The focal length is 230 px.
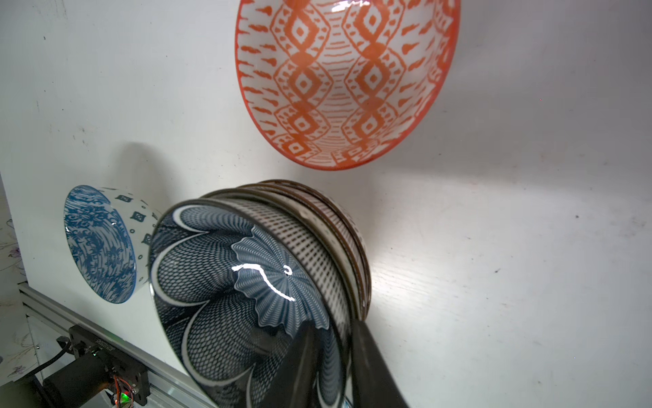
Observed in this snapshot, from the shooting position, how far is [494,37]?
13.2cm

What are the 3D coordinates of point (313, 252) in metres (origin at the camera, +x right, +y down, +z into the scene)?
(-0.005, 0.017, 0.087)

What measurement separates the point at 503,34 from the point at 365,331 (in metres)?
0.166

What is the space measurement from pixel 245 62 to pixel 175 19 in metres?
0.141

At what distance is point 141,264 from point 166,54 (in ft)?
0.614

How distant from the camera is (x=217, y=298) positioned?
5.66 inches

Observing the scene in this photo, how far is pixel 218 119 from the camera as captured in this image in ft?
0.693

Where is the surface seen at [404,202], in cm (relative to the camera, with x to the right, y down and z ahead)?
(5.7, 0.0, 16.7)

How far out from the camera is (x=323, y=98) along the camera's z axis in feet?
0.533

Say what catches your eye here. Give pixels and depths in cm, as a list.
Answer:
- navy bowl (211, 290): 14.2 cm

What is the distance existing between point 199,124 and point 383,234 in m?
0.196

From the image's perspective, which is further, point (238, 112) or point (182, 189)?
point (182, 189)

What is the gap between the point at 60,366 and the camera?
412mm

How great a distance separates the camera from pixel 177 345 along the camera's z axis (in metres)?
0.127

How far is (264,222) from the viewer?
0.280ft

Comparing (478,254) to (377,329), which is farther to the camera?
(377,329)

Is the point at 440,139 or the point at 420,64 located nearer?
the point at 420,64

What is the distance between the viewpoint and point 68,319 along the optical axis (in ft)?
1.353
